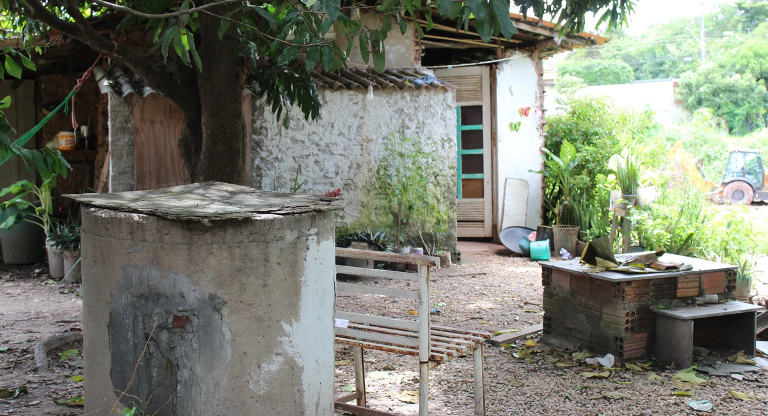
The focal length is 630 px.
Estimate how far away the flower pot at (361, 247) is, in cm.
722.7
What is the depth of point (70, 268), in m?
6.789
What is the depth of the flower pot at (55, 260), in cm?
708.2
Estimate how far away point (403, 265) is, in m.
7.449
